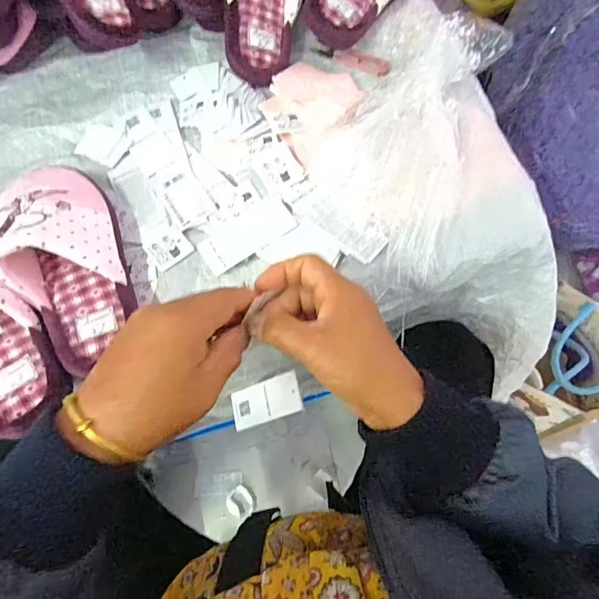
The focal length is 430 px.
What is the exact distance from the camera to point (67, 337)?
38.8cm

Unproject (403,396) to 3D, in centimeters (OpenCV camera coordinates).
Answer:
(6.6, 6.2, 27.6)

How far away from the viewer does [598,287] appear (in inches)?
35.75

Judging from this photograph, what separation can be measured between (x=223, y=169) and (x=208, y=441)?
594 mm

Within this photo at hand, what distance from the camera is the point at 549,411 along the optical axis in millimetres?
717

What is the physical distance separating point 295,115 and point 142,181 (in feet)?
0.61

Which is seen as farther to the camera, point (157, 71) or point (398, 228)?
point (157, 71)

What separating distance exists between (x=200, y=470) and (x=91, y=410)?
26.45 inches

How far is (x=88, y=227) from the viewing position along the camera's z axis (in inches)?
16.07

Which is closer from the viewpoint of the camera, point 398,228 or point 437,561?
point 437,561

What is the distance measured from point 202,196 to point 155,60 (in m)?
0.22

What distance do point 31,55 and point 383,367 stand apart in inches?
22.90

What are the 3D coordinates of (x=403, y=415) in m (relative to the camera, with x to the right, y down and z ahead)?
(0.066, 0.073, 0.274)

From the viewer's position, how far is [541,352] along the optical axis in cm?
55.4

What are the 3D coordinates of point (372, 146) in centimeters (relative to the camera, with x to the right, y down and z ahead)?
(7.4, -15.5, 44.1)

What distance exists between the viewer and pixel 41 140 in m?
0.51

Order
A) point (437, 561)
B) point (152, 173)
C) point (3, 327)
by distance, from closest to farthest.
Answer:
point (437, 561) → point (3, 327) → point (152, 173)

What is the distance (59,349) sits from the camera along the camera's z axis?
1.252 feet

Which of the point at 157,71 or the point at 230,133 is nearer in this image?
the point at 230,133

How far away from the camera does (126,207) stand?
1.542 feet

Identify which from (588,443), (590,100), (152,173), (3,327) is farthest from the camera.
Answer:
(588,443)

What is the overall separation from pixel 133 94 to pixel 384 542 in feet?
1.77

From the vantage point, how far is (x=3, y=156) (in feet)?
1.66
